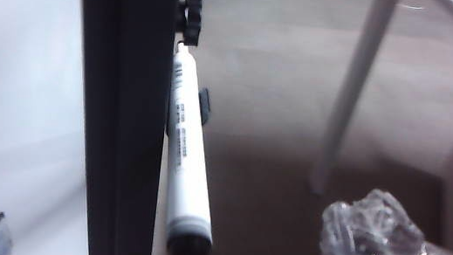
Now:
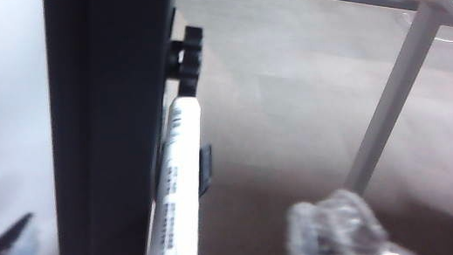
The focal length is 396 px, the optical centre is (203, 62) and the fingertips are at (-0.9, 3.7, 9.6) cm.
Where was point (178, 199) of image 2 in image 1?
[187, 126]
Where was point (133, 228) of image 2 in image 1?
[148, 156]
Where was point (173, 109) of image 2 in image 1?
[175, 62]
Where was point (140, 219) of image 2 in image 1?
[154, 149]
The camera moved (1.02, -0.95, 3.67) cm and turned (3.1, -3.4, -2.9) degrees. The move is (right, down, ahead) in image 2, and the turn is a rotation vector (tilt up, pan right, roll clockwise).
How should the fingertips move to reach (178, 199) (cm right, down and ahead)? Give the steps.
Match in image 1: (187, 126)
Lens distortion: small
Without the rotation = (187, 126) rotated by (-3.1, 3.4, 2.9) degrees = (207, 148)
Disparity in y = 148 - 199 = -51 px
Pixels from centre = 148 - 62 = 86 px
Depth = (focal length * move down - pixels from centre * move ahead) / disparity = (396 * (-0.95) - 86 * 3.67) / (-51) = (-376.2 - 315.62) / (-51) = -691.82 / (-51) = 13.6 cm
Right of the camera = (x - centre x) * depth / focal length = (178 - 203) * 13.6 / 396 = -0.9 cm
Down from the camera = (y - centre y) * depth / focal length = (199 - 62) * 13.6 / 396 = 4.7 cm
From the fingertips = (right, down, depth) - fingertips = (-0.9, 4.7, 13.6) - (-0.9, 3.7, 9.6) = (0.0, 1.0, 4.0) cm
Would the fingertips close on that exact spot? no
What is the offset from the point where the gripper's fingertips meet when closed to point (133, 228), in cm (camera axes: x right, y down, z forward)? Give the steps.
Match in image 1: (148, 156)
Lens distortion: small
Without the rotation = (148, 156) rotated by (-3.1, 3.4, 2.9) degrees = (166, 176)
Disparity in y = 176 - 228 = -52 px
Pixels from centre = 176 - 62 = 114 px
Depth = (focal length * move down - pixels from centre * move ahead) / disparity = (396 * (-0.95) - 114 * 3.67) / (-52) = (-376.2 - 418.38) / (-52) = -794.58 / (-52) = 15.3 cm
Right of the camera = (x - centre x) * depth / focal length = (133 - 203) * 15.3 / 396 = -2.7 cm
Down from the camera = (y - centre y) * depth / focal length = (228 - 62) * 15.3 / 396 = 6.4 cm
From the fingertips = (right, down, depth) - fingertips = (-2.7, 6.4, 15.3) - (-0.9, 3.7, 9.6) = (-1.8, 2.7, 5.7) cm
Would the fingertips close on that exact spot? no
